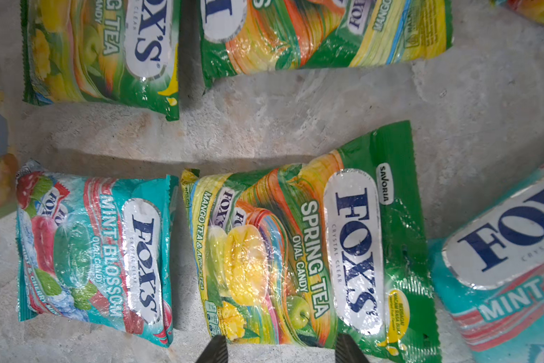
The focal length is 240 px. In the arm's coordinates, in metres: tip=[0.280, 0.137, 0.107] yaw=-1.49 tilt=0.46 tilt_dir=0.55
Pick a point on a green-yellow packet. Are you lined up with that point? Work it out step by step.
Green-yellow packet: pixel (304, 264)
Where the gripper would land: (297, 292)
Offset right in the image ≈ 0.004 m
Offset up in the image ≈ 0.017 m
Image right, in the arm's axes = (cos(yaw), sin(yaw)) = (cos(-1.49), sin(-1.49)) = (0.081, -0.997)
Image up, in the arm's axes = (-sin(yaw), cos(yaw)) = (0.997, 0.081)
Move = offset right · image right + offset up · image up = 0.004 · (0.081, -0.997) + 0.017 · (0.997, 0.081) = (0.017, -0.003) m
Target = tip + move = (0.280, 0.137) + (0.017, -0.003) = (0.297, 0.134) m
Length of the move = √(0.017² + (-0.003)²) = 0.017 m
Lined up (within 0.02 m)? 0.017 < 0.02, so yes
